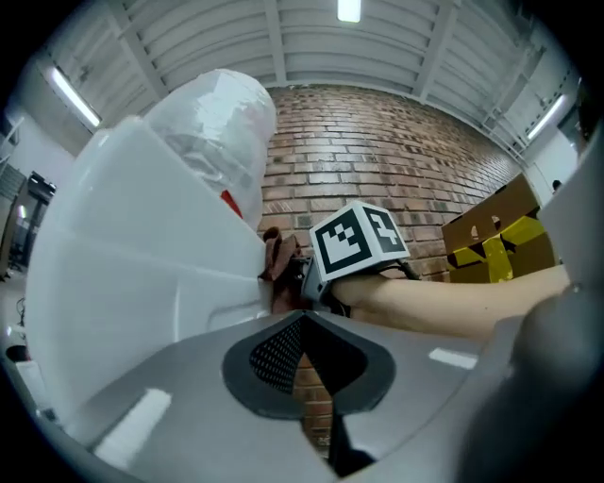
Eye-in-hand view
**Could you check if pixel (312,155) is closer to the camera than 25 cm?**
no

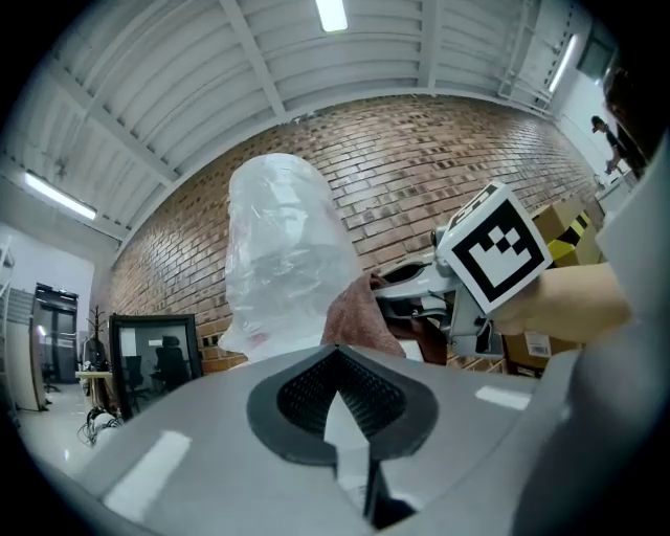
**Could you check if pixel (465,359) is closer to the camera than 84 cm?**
yes

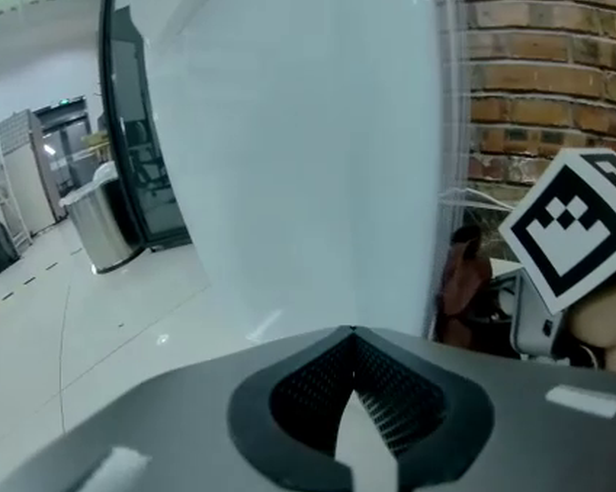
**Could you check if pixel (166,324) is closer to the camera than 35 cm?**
no

